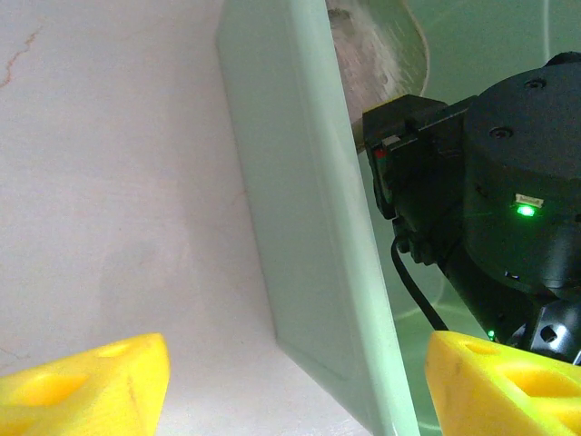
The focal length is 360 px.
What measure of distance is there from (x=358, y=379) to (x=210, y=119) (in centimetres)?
24.2

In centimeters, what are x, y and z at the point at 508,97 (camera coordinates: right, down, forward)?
(7.4, -4.1, 12.0)

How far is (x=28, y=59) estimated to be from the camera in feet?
0.846

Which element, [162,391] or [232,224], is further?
[232,224]

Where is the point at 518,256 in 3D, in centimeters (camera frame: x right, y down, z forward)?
(7.7, 1.3, 12.0)

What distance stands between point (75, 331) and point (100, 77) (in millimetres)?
192

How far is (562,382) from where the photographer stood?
6.7 cm

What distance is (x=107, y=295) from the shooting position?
0.862 ft

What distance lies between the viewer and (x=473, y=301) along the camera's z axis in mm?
166

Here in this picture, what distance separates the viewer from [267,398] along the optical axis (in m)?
0.303

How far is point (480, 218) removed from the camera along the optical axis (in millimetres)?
122

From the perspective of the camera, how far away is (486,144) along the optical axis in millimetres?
109

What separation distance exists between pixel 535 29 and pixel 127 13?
1.069ft

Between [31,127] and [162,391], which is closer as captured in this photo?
[162,391]

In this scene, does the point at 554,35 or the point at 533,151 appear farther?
the point at 554,35

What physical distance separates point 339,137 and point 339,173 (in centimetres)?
1.4

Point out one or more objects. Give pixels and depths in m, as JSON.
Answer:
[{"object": "countertop", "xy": [119, 182], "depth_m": 0.274}]

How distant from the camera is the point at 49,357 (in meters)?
0.245
